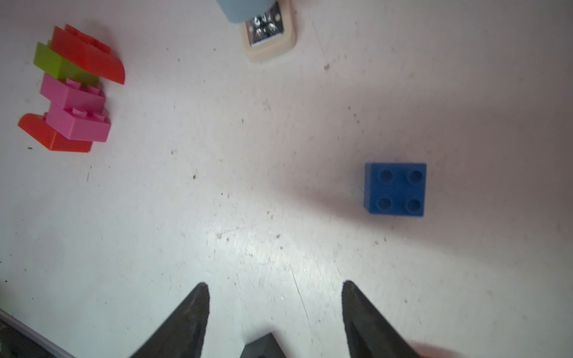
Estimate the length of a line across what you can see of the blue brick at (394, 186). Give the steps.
Physical size ≈ 3.1 cm
Opposite edges: (393, 215), (395, 163)
Apparent size = √((395 - 393)² + (215 - 163)²) = 52 px
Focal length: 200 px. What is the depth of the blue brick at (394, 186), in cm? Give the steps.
Distance from the camera = focal length · physical size / apparent size = 200 · 3.1 / 52 = 11.9 cm
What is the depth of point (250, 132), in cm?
16.9
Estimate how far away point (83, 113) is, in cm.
18.4
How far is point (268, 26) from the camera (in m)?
0.145
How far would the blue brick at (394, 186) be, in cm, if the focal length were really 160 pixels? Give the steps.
Distance from the camera = focal length · physical size / apparent size = 160 · 3.1 / 52 = 9.5 cm
